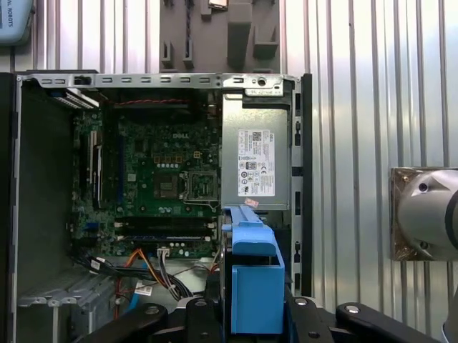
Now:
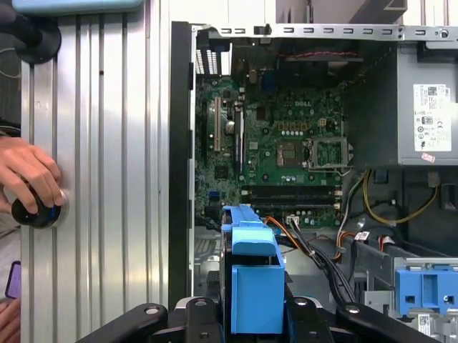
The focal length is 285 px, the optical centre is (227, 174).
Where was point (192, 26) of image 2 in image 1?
[17, 75]
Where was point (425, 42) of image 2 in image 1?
[244, 89]
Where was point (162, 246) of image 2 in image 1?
hidden
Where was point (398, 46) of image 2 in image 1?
[224, 92]
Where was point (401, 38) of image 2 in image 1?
[219, 85]
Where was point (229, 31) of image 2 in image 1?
[49, 82]
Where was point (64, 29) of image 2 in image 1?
out of view
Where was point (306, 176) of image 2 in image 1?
[183, 208]
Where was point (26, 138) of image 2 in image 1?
out of view
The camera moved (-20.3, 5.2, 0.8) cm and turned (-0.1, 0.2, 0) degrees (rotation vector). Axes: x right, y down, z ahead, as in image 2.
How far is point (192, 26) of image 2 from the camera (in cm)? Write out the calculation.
Same point in image 1: (17, 75)
Lens distortion: small
With the camera's turn undone = (17, 75) rotated by (0.1, -0.2, 0) degrees = (15, 74)
Parallax in x = 15 - 192 = -177 px
Pixels from centre = 15 - 227 = -212 px
Depth = (focal length · move right - pixels from centre · move ahead) / parallax = (285 · (-20.3) - (-212) · 0.8) / (-177) = (-5785.5 - (-169.6)) / (-177) = -5615.9 / (-177) = 31.7 cm
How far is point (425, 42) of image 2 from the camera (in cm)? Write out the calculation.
Same point in image 1: (244, 89)
Lens distortion: small
With the camera's turn undone = (244, 89) rotated by (0.1, -0.2, 0) degrees = (243, 88)
Parallax in x = 243 - 425 = -182 px
Pixels from centre = 243 - 227 = 16 px
Depth = (focal length · move right - pixels from centre · move ahead) / parallax = (285 · (-20.3) - 16 · 0.8) / (-182) = (-5785.5 - 12.8) / (-182) = -5798.3 / (-182) = 31.9 cm
